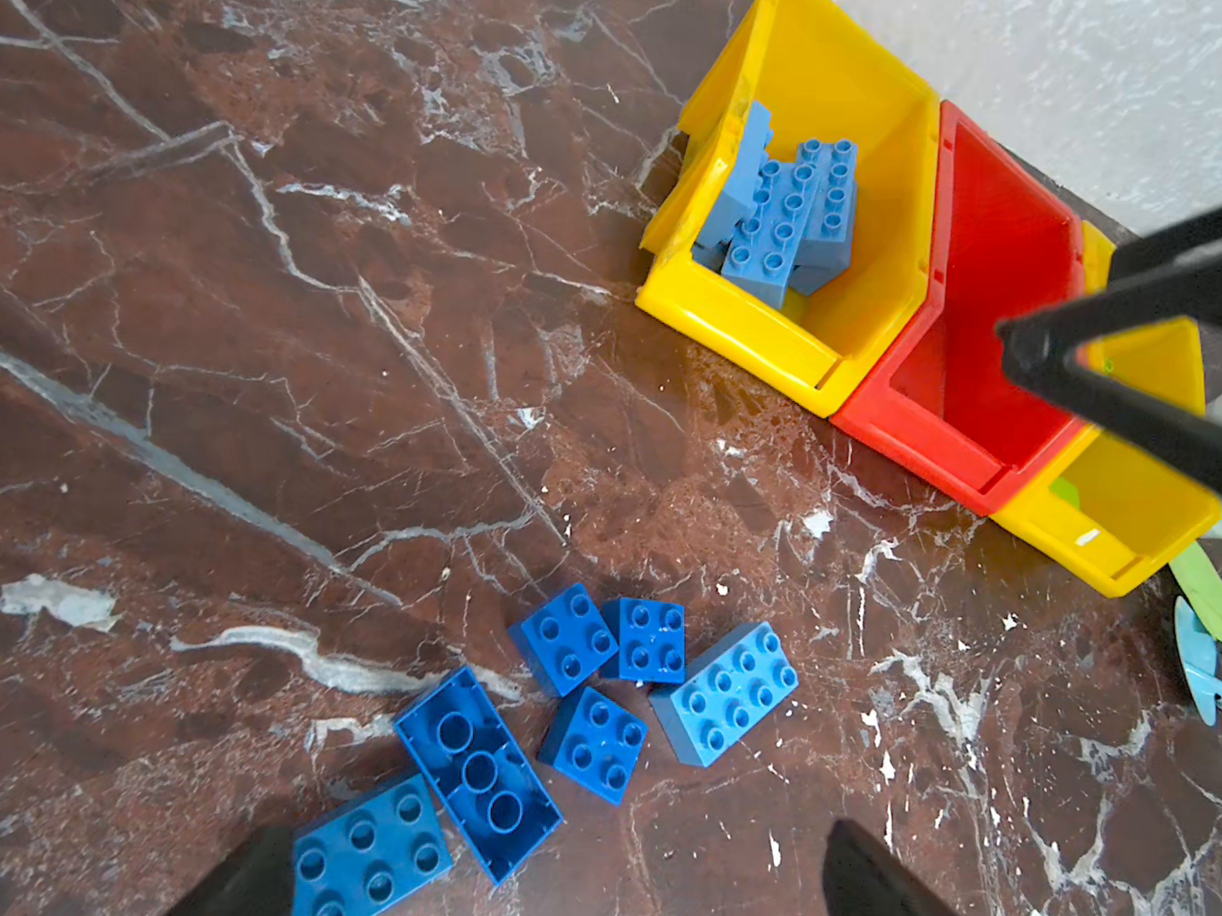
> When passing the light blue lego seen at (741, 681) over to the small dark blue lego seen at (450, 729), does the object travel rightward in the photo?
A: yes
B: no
B
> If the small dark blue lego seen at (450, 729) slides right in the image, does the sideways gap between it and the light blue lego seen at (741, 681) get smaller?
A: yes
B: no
A
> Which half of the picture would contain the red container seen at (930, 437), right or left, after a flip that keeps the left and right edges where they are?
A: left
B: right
B
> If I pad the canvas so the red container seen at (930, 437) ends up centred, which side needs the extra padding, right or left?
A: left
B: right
B
